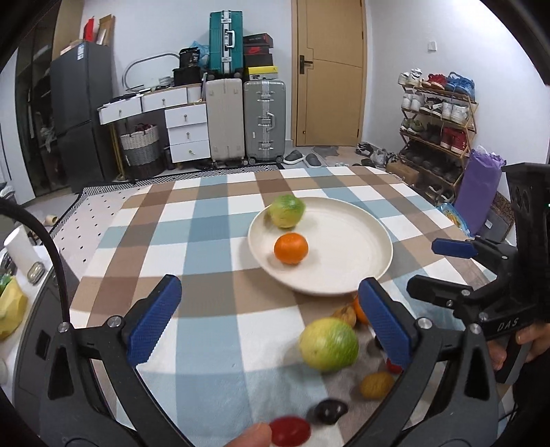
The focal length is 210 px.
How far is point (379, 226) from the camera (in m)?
0.288
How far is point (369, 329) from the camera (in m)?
0.180
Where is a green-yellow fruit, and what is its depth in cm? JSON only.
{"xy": [327, 343], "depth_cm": 13.3}
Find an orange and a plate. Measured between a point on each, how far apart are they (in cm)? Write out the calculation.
Orange: pixel (291, 247), depth: about 24.7 cm
Plate: pixel (350, 246), depth: about 28.6 cm
Offset in the image plane: about 9.1 cm
Depth offset = 28.6 - 24.7 = 3.9 cm
Distance = sqrt(offset in the image plane^2 + depth offset^2) = sqrt(9.1^2 + 3.9^2) = 9.9 cm
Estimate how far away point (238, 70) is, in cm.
141.9
